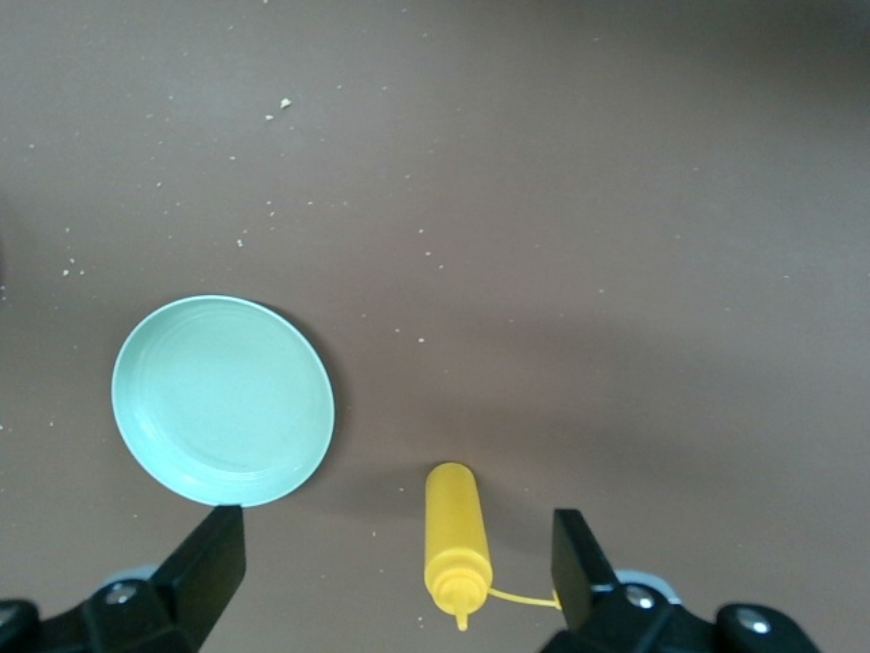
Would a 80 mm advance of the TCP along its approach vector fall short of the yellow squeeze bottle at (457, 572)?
yep

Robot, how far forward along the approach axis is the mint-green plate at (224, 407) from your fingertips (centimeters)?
32.0

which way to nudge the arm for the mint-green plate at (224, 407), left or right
left

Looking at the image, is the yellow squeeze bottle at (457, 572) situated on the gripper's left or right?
right

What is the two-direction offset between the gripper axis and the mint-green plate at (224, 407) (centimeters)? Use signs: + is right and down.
-18.4, 5.0

